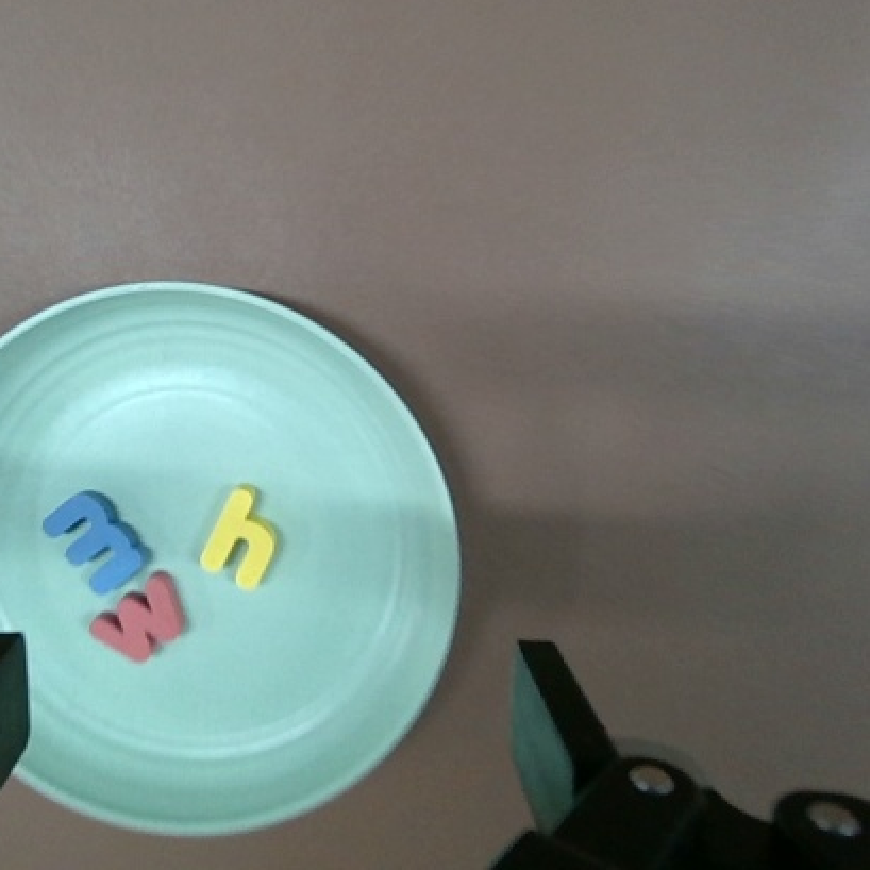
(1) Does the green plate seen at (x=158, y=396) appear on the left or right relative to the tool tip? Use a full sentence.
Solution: The green plate seen at (x=158, y=396) lies to the gripper's left.
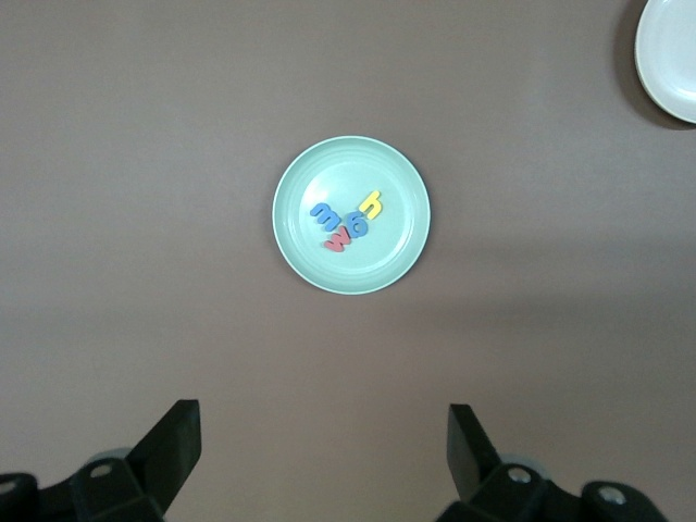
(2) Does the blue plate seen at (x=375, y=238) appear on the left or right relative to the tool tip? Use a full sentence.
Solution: The blue plate seen at (x=375, y=238) lies to the gripper's right.
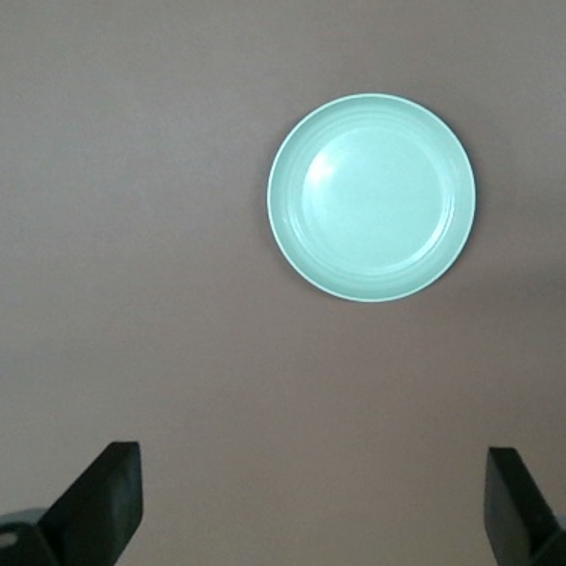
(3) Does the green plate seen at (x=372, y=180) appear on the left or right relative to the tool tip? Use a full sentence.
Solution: The green plate seen at (x=372, y=180) lies to the gripper's right.
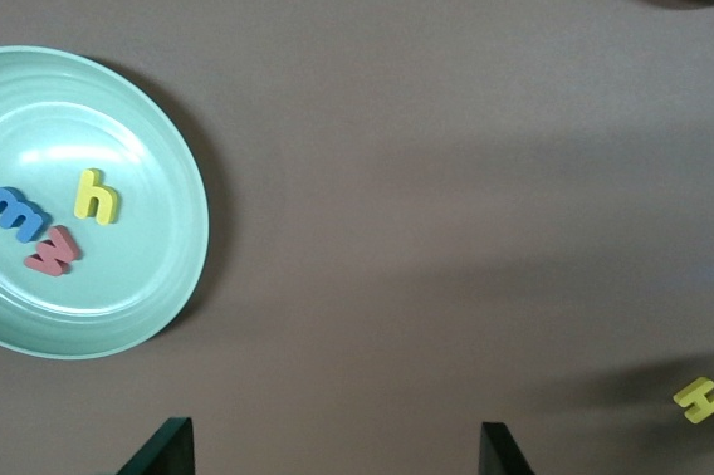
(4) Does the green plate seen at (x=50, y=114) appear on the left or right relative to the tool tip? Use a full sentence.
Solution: The green plate seen at (x=50, y=114) lies to the gripper's left.
